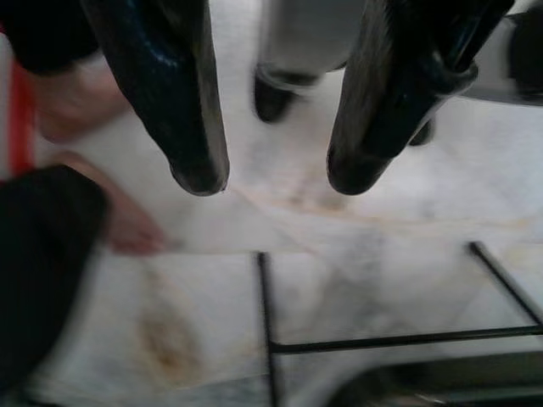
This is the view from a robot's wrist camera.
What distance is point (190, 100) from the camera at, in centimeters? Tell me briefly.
From where the picture was taken, point (190, 100) is about 6.0 cm away.

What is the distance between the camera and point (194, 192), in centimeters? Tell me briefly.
Point (194, 192) is at a depth of 9.2 cm.

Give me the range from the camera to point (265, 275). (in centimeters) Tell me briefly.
From the viewpoint of this photo, point (265, 275) is 61.8 cm away.

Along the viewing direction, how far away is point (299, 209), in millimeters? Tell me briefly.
The distance from the camera to point (299, 209) is 616 mm.

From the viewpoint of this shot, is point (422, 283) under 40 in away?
Yes

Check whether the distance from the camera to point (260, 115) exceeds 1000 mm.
No

